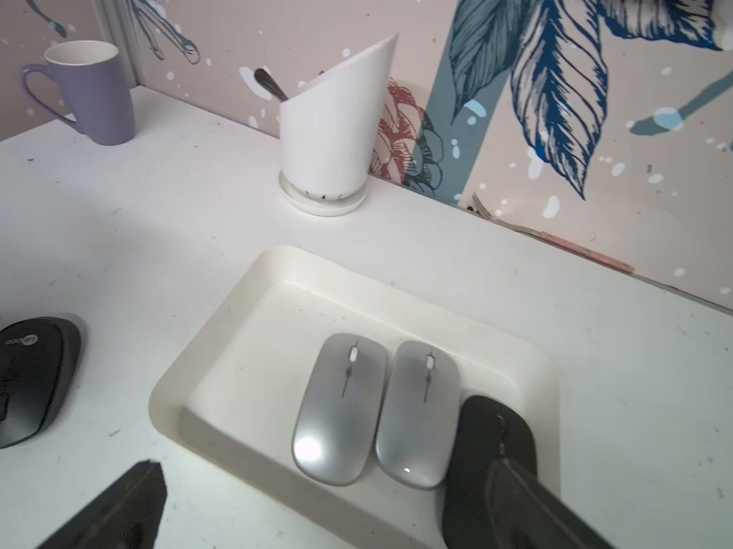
How long do you think the grey mouse at x=342, y=395 is? Tell me briefly.
Answer: Probably 11.4 centimeters.
The silver mouse at x=420, y=407 — real length? Tell me briefly.
Answer: Around 10.8 centimeters, longest side.
Let's figure out how wide the silver mouse at x=420, y=407 is. Tell me briefly.
Answer: Looks like 5.6 centimeters.
is the grey mouse at x=342, y=395 thinner than 3 centimeters across
Return a boolean.
Answer: False
The grey mouse at x=342, y=395 to the black mouse at x=23, y=373, how far? Tell me briefly.
Answer: It comes to 23.3 centimeters.
